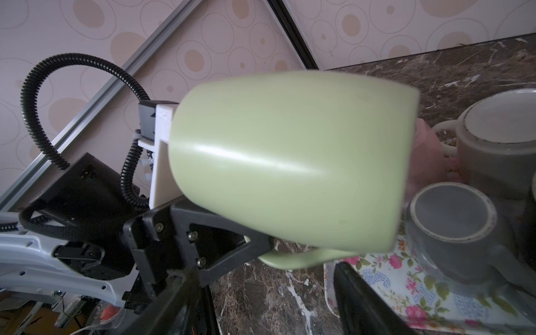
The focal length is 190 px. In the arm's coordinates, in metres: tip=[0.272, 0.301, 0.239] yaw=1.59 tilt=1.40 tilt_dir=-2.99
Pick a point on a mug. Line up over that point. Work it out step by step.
Mug: pixel (289, 162)
Going straight down, the gripper lands: below the picture
Gap right in the picture ~ 0.041 m
Gap up in the picture ~ 0.011 m
Picture right, in the arm's axes = (cos(yaw), sin(yaw)) = (cos(1.59), sin(1.59)) = (-0.019, 1.000)
Picture up, in the arm's axes = (-sin(yaw), cos(yaw)) = (-1.000, -0.019)
Move = gap right * picture right + gap up * picture up = 0.041 * (-0.019, 1.000) + 0.011 * (-1.000, -0.019) = (-0.012, 0.041) m
Target = tip + move = (0.272, 0.301) + (-0.012, 0.041) = (0.260, 0.342) m
Distance to move = sqrt((-0.012)**2 + 0.041**2) = 0.043 m
Lined up already (within 0.02 m)? 0.043 >= 0.02, so no
